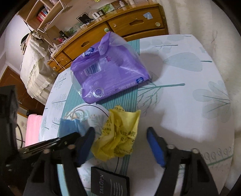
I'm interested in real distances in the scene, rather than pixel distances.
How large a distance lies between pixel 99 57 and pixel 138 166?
0.20 m

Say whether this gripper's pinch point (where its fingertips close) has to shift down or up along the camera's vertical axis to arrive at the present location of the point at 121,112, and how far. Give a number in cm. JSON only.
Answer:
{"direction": "up", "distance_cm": 2.6}

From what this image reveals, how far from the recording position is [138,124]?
137mm

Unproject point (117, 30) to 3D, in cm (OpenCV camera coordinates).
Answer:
(-2.2, -47.5, 46.3)

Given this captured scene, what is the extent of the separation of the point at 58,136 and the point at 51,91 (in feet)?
0.97

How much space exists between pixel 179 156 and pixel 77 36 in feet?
2.60

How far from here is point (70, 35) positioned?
84.2 centimetres

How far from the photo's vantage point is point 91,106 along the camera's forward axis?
7.71 inches

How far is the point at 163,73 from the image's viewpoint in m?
0.15

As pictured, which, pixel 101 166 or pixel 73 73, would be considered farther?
pixel 73 73

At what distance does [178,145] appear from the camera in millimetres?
99

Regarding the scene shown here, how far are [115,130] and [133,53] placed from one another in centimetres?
11.5

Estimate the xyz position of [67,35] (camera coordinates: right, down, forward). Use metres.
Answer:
(-0.705, -0.897, 0.813)

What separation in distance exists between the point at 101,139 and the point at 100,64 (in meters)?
0.14

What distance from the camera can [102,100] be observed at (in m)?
0.19

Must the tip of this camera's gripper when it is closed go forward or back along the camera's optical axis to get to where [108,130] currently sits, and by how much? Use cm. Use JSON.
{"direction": "back", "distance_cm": 2.2}

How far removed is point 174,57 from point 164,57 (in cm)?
2.5

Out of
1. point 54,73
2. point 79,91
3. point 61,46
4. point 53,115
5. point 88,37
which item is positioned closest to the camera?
point 79,91

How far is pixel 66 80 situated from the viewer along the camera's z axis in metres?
0.33

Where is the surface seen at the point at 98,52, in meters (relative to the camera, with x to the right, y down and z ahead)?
(-0.040, -0.093, 0.147)

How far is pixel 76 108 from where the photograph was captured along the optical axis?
21.8cm

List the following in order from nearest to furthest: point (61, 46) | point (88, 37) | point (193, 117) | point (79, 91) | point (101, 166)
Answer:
point (193, 117) → point (101, 166) → point (79, 91) → point (88, 37) → point (61, 46)

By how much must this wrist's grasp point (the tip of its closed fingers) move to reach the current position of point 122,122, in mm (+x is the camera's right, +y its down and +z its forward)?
(0, -15, -26)

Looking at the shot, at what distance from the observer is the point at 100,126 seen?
166 millimetres

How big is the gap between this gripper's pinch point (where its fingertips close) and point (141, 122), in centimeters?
3.1

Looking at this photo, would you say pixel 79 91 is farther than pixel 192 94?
Yes
